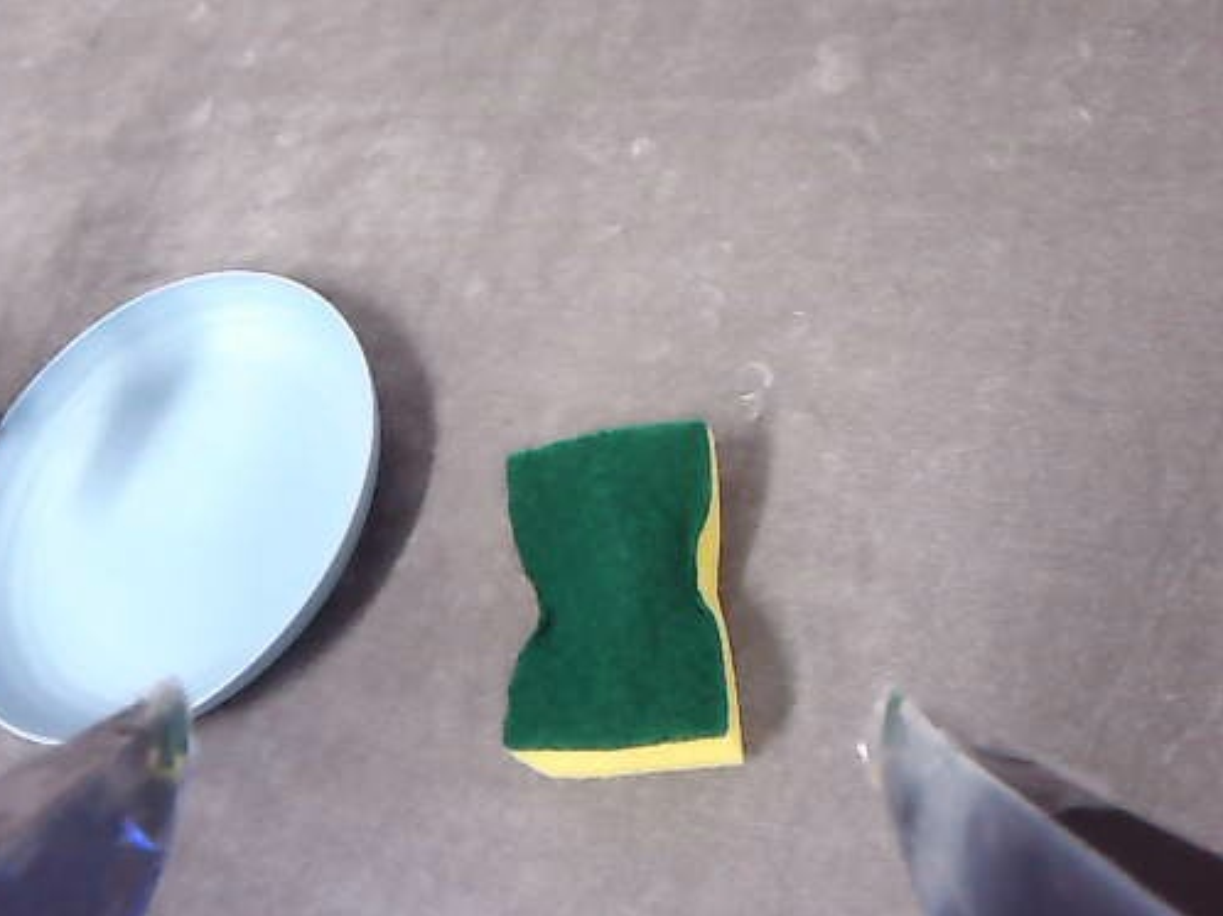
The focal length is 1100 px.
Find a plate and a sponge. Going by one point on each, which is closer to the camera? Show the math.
Plate: pixel (160, 514), depth: about 45.0 cm
Sponge: pixel (625, 679), depth: about 31.2 cm
Comparison: 31.2 < 45.0
Answer: sponge
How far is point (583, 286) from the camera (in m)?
0.422
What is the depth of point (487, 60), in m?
0.499
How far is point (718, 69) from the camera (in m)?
0.442
